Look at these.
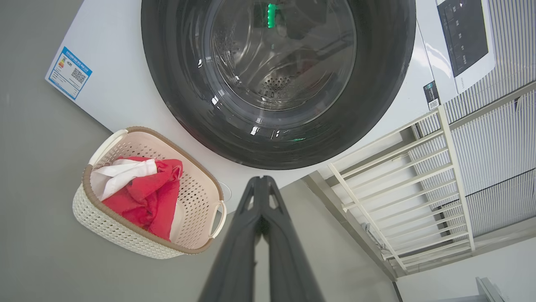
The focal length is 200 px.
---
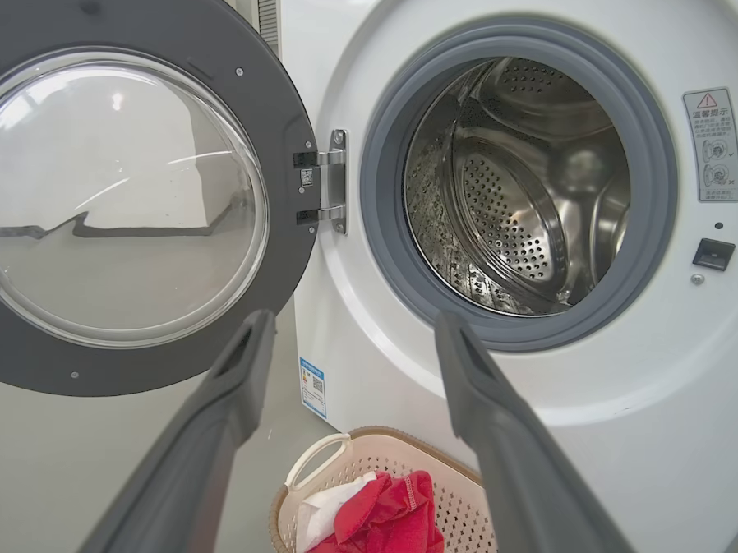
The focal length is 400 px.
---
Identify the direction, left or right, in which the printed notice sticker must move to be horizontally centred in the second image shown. left
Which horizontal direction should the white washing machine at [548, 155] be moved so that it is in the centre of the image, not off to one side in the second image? left
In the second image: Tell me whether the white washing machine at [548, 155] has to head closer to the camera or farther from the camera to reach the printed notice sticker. closer
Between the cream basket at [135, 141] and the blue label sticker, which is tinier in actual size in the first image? blue label sticker
